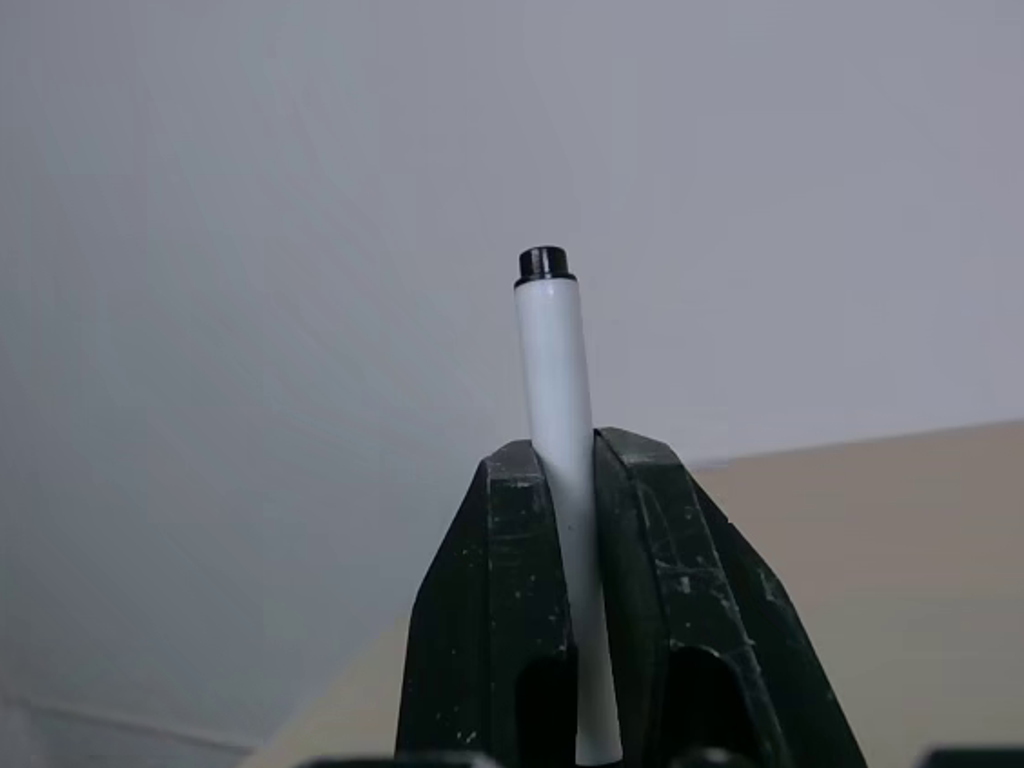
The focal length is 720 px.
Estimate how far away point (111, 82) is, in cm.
76.6
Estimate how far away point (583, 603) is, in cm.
8.5
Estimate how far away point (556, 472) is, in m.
0.09
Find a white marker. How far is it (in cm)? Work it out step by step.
Location: (558, 414)
Edges: (542, 247), (594, 765)
Apparent size = sqrt((594 - 542)^2 + (765 - 247)^2) = 521 px
True size: about 6.4 cm
Depth = focal length * true size / apparent size = 720 * 6.4 / 521 = 8.8 cm
